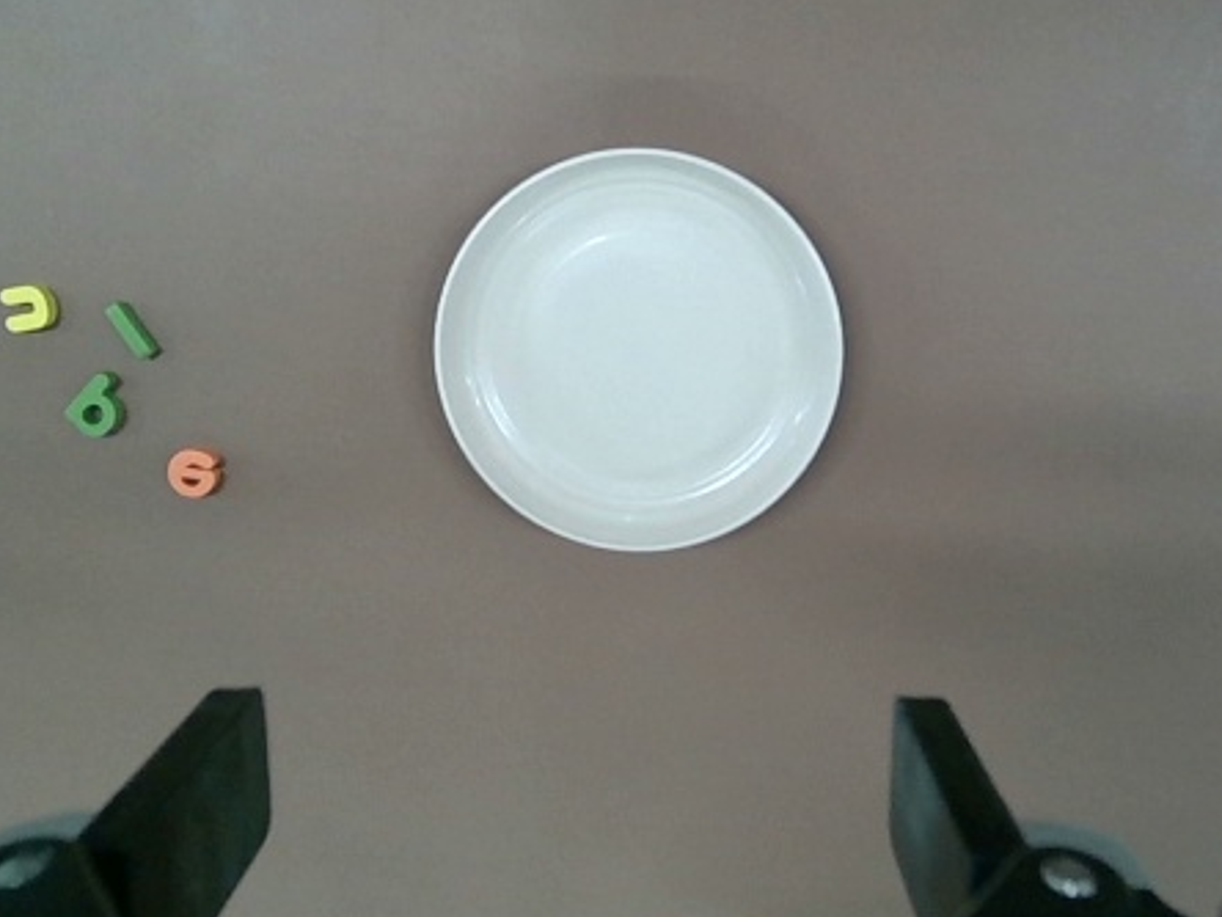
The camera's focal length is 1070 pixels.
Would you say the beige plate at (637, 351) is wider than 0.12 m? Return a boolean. True
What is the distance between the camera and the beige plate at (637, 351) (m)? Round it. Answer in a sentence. In this image, the depth of the beige plate at (637, 351) is roughly 0.54 m.
